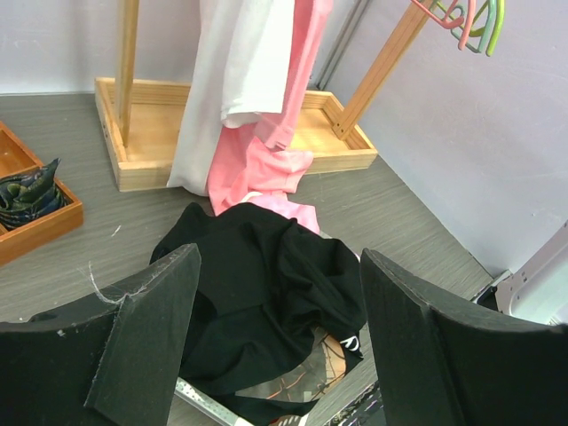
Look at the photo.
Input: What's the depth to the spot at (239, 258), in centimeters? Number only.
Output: 37.2
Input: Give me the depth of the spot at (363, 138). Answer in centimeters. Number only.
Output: 84.4
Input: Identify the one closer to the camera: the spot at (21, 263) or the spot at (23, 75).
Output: spot at (21, 263)
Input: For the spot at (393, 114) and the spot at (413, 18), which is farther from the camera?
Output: spot at (393, 114)
